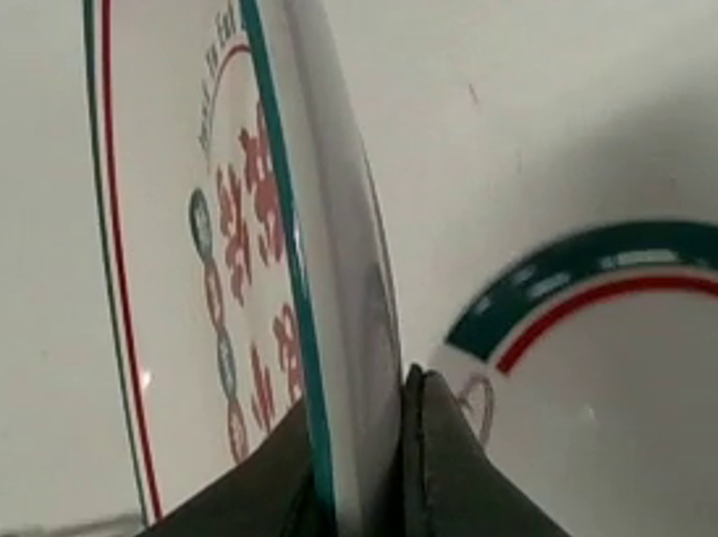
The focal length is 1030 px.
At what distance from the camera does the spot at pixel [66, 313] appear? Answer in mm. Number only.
537
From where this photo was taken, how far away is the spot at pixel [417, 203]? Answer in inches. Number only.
16.9
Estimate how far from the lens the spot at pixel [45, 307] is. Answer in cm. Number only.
54.5
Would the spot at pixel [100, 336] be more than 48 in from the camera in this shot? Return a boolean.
False
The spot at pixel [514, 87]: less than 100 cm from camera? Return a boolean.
True
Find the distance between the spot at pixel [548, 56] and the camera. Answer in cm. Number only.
39.9
